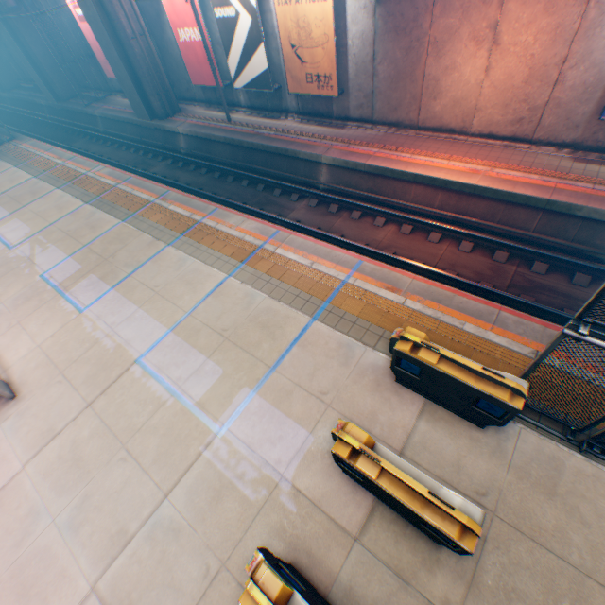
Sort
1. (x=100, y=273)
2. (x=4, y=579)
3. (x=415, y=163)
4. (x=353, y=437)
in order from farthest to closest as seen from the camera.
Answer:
(x=415, y=163), (x=100, y=273), (x=4, y=579), (x=353, y=437)

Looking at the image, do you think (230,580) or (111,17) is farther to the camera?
(111,17)

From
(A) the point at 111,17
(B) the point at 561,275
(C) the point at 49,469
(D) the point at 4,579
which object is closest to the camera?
(D) the point at 4,579

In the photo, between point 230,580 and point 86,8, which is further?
point 86,8

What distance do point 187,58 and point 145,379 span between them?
17.4 meters

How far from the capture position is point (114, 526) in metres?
5.29

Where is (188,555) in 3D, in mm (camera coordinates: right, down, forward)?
(-1833, 4069, 4867)

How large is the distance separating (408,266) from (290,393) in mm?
5618

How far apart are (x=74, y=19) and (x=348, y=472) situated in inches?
1237

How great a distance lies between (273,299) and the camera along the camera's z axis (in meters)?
8.02

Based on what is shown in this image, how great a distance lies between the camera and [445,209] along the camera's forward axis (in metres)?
10.7

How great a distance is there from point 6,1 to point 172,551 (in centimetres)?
3219

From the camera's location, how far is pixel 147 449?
603cm

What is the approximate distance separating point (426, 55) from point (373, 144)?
3.14 meters

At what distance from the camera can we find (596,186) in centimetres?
880

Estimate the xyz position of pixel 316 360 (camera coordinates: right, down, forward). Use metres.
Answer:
(0.30, 1.28, 6.68)

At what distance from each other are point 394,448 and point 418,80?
12.4 metres

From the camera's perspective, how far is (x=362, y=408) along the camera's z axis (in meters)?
5.88

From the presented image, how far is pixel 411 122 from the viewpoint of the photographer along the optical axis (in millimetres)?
12219

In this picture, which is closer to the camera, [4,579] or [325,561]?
[325,561]

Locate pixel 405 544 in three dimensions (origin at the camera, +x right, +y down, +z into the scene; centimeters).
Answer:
(154, 363, 455)

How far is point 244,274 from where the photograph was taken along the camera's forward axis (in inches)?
346

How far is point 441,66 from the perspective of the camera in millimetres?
10398
